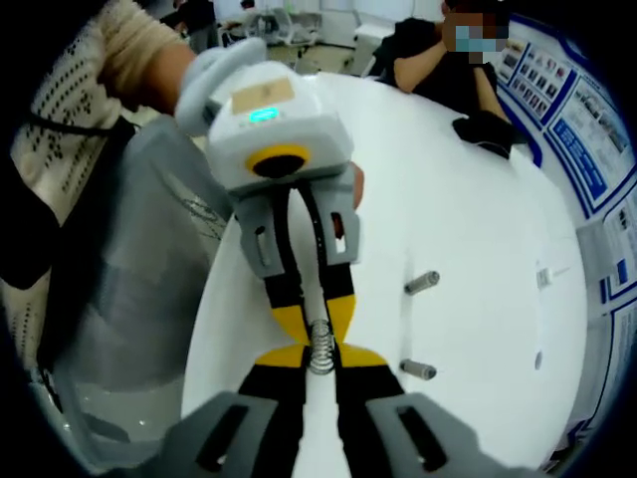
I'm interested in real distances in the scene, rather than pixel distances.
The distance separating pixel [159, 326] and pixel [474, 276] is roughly 43.2 centimeters.
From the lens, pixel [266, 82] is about 6.2 centimeters away.
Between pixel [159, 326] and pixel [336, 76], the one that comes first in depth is pixel [159, 326].
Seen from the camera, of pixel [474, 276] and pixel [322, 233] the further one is pixel [474, 276].
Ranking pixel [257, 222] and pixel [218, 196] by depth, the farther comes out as pixel [218, 196].
